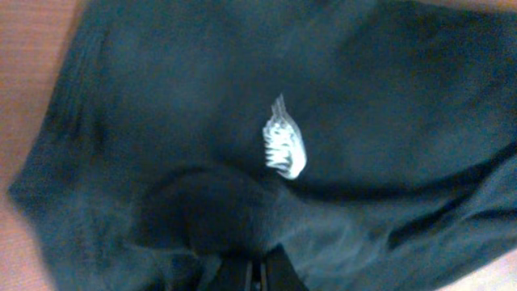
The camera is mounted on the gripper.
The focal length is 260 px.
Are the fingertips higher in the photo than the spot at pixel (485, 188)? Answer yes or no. No.
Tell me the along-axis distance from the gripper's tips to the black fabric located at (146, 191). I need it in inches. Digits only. 2.1
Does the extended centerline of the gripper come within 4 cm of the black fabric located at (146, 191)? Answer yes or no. No.
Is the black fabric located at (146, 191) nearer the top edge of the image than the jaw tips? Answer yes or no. Yes.
